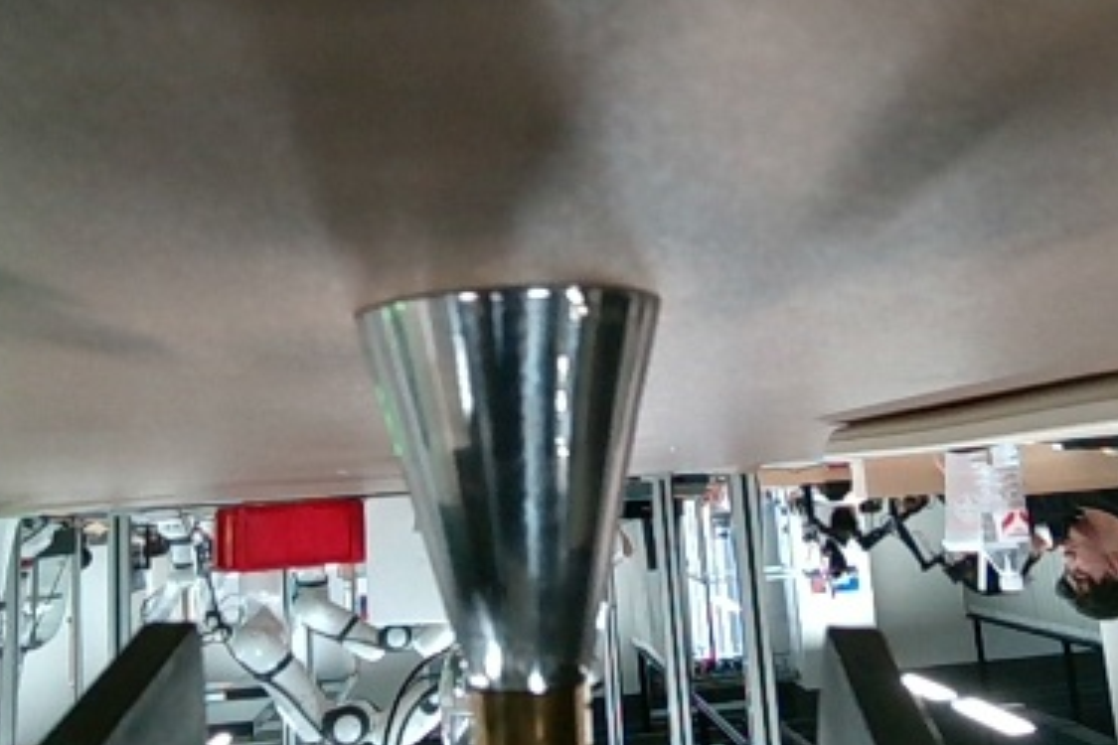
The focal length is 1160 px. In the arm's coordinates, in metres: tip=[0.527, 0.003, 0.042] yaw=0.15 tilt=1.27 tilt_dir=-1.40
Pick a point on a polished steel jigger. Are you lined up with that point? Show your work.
Polished steel jigger: at (505, 385)
Going straight down, the gripper lands at: (489, 401)
Gap right in the picture ≈ 0.005 m
Gap up in the picture ≈ 0.034 m
Picture right, in the arm's axes = (cos(yaw), sin(yaw)) = (cos(0.15), sin(0.15)) = (0.989, 0.149)
Picture up, in the arm's axes = (-sin(yaw), cos(yaw)) = (-0.149, 0.989)
Move = gap right × picture right + gap up × picture up = 0.005 × (0.989, 0.149) + 0.034 × (-0.149, 0.989) = (0.000, 0.034) m
Goal = tip + move = (0.527, 0.003) + (0.000, 0.034) = (0.527, 0.037) m
Distance to move = √(0.000² + 0.034²) = 0.034 m
Lined up (within 0.02 m)? 0.034 ≥ 0.02, so no
